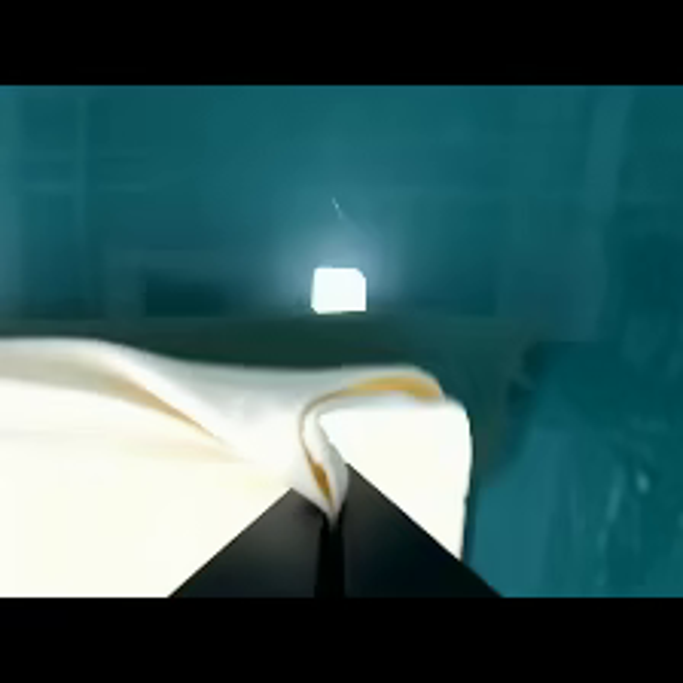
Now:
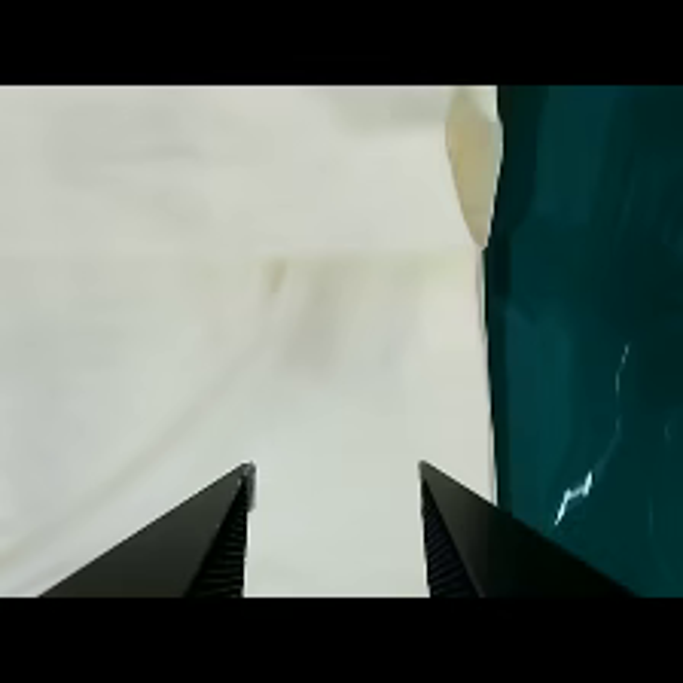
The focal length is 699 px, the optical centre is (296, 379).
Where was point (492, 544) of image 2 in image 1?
on the gripper
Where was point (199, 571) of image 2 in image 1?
on the gripper
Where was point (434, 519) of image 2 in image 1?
on the gripper
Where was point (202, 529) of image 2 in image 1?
on the gripper
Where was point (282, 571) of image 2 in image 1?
out of view
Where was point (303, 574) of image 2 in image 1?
out of view
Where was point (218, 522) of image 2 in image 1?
on the gripper
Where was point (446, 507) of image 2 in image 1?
on the gripper
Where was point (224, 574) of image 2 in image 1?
on the gripper
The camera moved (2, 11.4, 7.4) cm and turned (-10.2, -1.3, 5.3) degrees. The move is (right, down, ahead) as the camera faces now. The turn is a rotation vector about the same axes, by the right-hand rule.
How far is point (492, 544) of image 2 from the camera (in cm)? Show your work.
Match in image 1: it moves with the camera, so can't triangulate
Depth by eye ≈ 12.4 cm
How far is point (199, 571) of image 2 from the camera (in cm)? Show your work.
Match in image 1: it moves with the camera, so can't triangulate
Depth by eye ≈ 12.2 cm
